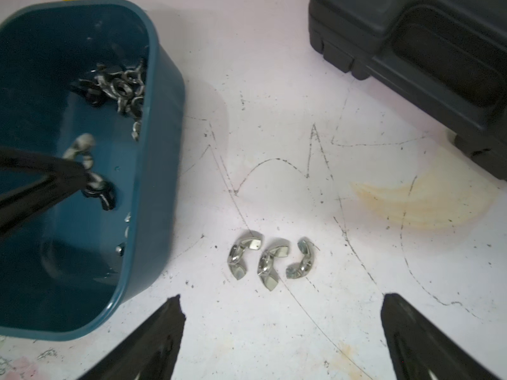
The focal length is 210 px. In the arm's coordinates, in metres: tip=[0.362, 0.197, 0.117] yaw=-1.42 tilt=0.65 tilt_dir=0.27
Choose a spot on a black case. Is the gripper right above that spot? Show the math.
Black case: pixel (442, 64)
Spot straight below the gripper: (292, 267)
Error right in the picture ≈ 0.126 m
Error up in the picture ≈ 0.158 m
Picture right, in the arm's axes = (cos(yaw), sin(yaw)) = (cos(-1.42), sin(-1.42)) = (0.150, -0.989)
Picture up, in the arm's axes = (-sin(yaw), cos(yaw)) = (0.989, 0.150)
Move = error right × picture right + error up × picture up = 0.126 × (0.150, -0.989) + 0.158 × (0.989, 0.150) = (0.175, -0.101) m
Target = tip + move = (0.362, 0.197) + (0.175, -0.101) = (0.537, 0.096) m
Length of the move = √(0.175² + (-0.101)²) = 0.202 m
Lined up (within 0.02 m)? 0.202 ≥ 0.02, so no
